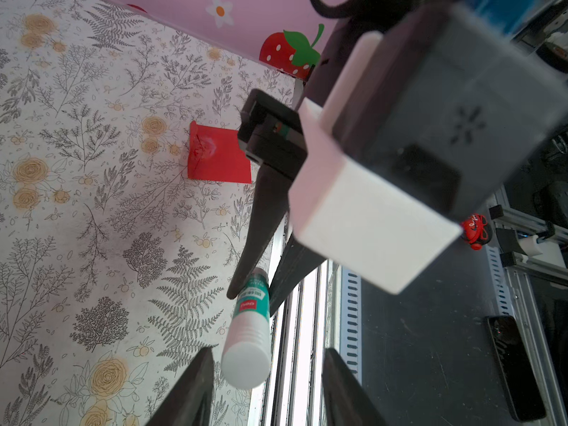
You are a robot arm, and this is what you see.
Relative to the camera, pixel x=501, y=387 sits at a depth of 43.9 centimetres.
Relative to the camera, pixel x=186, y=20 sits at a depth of 55.5 centimetres.
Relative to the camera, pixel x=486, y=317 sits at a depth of 48.1 centimetres.
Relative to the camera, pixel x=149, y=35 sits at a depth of 48.9 centimetres.
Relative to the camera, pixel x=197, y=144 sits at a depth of 43.0 centimetres.
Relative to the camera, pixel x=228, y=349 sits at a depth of 9.3 centimetres.
